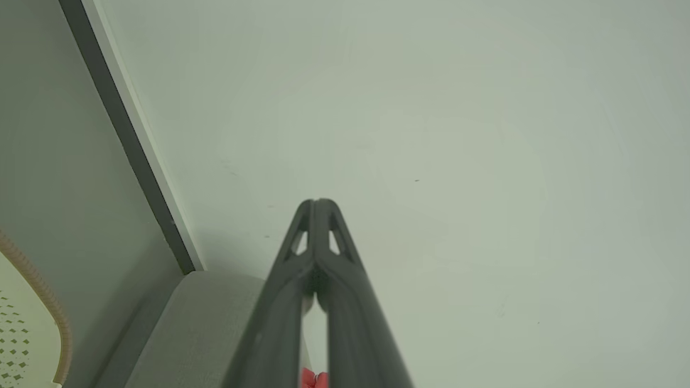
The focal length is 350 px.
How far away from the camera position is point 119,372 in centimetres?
56.4

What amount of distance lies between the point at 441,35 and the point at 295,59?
23.3 centimetres

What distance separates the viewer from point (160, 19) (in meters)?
0.508

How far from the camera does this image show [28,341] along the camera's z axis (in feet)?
1.100

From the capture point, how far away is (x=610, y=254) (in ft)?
2.300

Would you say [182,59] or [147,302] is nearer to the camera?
[182,59]

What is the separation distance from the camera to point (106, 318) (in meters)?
0.614

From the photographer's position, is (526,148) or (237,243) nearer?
(526,148)

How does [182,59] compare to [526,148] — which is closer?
[182,59]

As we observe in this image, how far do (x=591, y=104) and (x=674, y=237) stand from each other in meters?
0.322

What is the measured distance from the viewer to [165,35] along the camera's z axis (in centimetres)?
52.1

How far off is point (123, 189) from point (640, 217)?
0.991 m

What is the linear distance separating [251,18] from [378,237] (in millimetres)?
494

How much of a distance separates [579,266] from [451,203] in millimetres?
291

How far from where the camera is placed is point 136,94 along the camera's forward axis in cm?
56.7

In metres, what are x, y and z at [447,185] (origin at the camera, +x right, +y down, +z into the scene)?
(0.202, -0.018, 0.699)

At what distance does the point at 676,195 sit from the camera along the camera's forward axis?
2.004ft

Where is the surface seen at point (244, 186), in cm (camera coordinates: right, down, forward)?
(-20.1, -1.6, 67.8)

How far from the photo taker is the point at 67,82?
0.543m

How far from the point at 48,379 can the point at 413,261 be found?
0.677m

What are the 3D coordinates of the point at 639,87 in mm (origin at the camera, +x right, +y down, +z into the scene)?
(439, -159, 533)
